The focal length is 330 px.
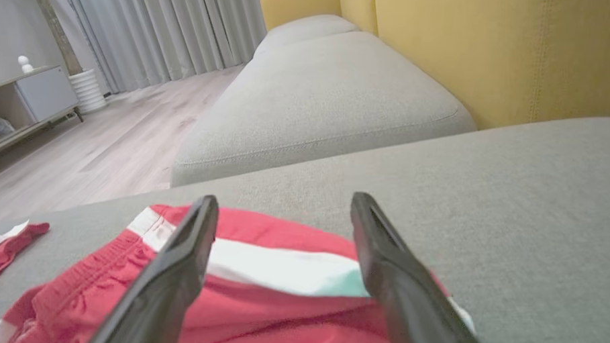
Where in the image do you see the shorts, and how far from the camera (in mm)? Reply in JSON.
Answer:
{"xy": [266, 312], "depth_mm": 160}

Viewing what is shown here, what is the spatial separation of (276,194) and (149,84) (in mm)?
3856

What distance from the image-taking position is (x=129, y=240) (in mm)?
196

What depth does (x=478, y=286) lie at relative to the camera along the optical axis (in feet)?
0.656

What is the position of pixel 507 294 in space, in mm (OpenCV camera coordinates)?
(115, 70, 192)

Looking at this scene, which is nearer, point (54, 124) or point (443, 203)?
point (443, 203)

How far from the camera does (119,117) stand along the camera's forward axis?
8.308ft

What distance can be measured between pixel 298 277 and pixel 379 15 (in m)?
1.440

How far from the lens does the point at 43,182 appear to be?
161.2 cm

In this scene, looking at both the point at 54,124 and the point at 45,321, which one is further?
the point at 54,124

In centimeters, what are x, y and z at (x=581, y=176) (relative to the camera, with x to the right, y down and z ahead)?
(22.5, 0.4, 28.0)

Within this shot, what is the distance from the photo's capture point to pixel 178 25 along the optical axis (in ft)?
11.087

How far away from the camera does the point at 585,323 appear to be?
0.171 metres

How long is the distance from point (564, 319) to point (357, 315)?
4.37 inches

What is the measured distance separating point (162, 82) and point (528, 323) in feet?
13.110

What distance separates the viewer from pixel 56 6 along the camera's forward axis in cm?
298.8

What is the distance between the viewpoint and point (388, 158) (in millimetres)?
376
